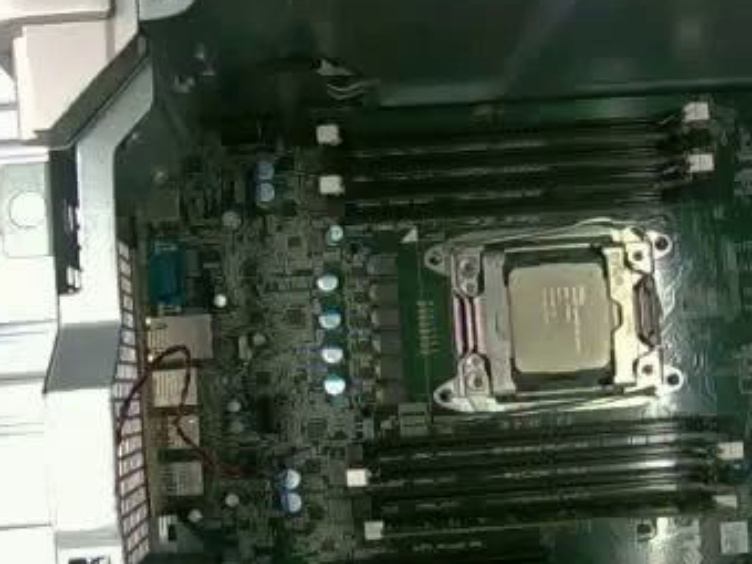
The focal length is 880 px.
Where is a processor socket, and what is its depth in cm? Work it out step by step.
Position in the image: (556, 306)
Edge pixels: (454, 324), (659, 311)
Apparent span = √((659 − 454)² + (324 − 311)²) = 205 px
Real span ≈ 8.4 cm
Distance = focal length × real span / apparent span = 880 × 8.4 / 205 = 36.1 cm
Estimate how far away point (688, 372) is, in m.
0.36
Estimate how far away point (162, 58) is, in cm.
23.2
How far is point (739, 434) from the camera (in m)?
0.36
